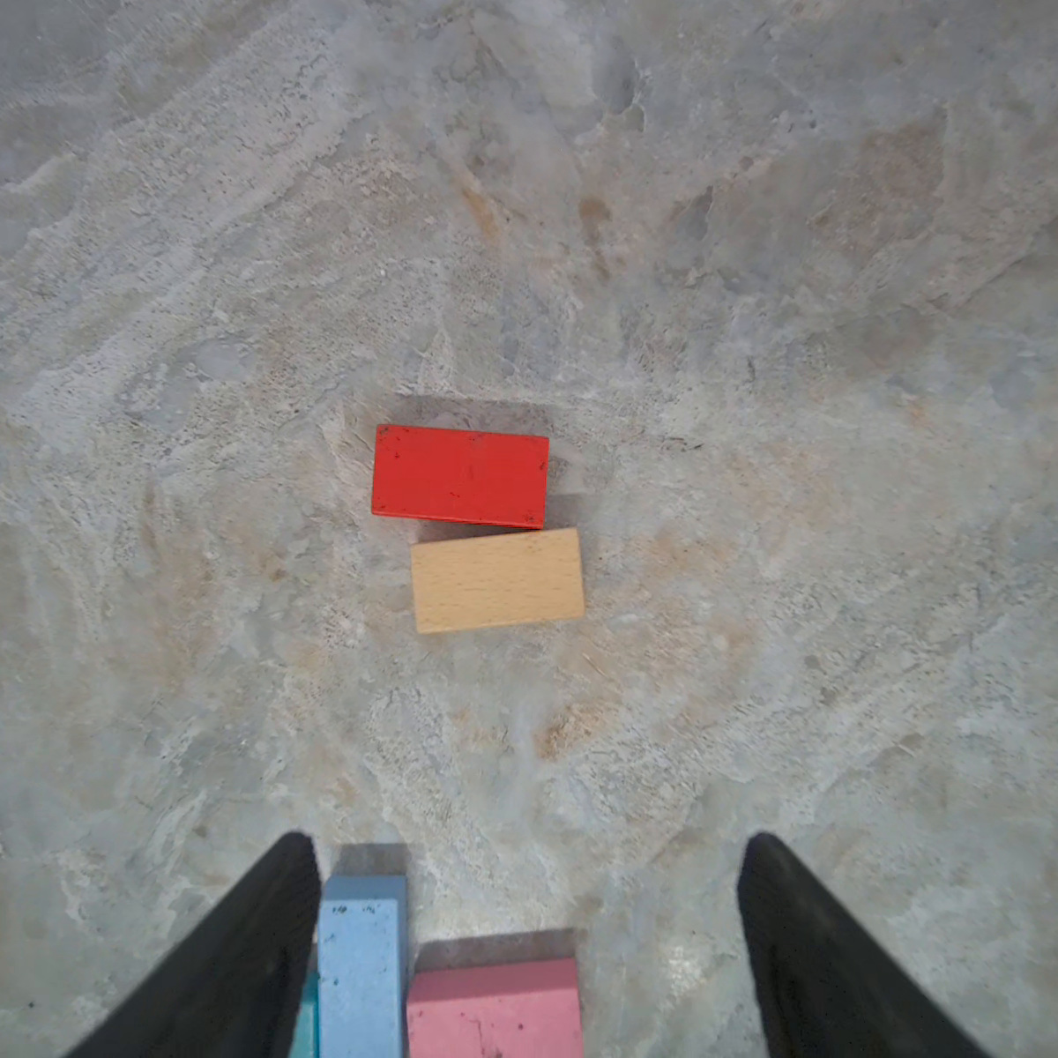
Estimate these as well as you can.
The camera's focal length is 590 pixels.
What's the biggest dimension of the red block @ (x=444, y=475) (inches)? 2.4 inches
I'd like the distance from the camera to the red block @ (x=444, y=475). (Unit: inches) 8.2 inches
